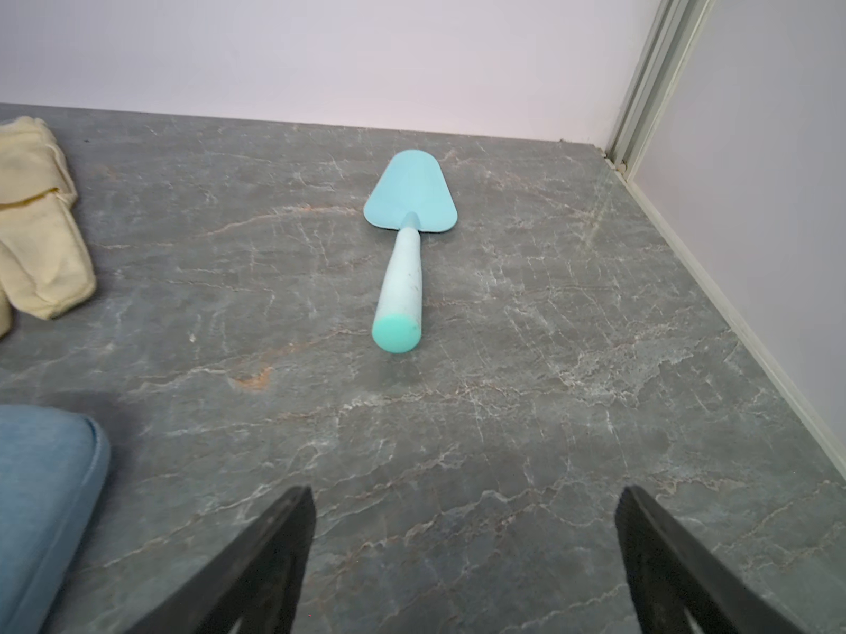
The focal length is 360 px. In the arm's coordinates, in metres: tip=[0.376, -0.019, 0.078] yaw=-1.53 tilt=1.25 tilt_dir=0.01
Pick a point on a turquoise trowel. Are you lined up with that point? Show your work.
Turquoise trowel: pixel (411, 205)
Where the gripper would land, going straight down: (448, 571)
Offset right in the image ~ -0.038 m
Offset up in the image ~ 0.231 m
Image right, in the arm's axes = (cos(yaw), sin(yaw)) = (cos(-1.53), sin(-1.53)) = (0.041, -0.999)
Image up, in the arm's axes = (-sin(yaw), cos(yaw)) = (0.999, 0.041)
Move = offset right * image right + offset up * image up = -0.038 * (0.041, -0.999) + 0.231 * (0.999, 0.041) = (0.229, 0.047) m
New position = tip + move = (0.376, -0.019) + (0.229, 0.047) = (0.605, 0.028) m
Distance to move = sqrt(0.229**2 + 0.047**2) = 0.234 m
Lined up (within 0.02 m)? 0.234 >= 0.02, so no
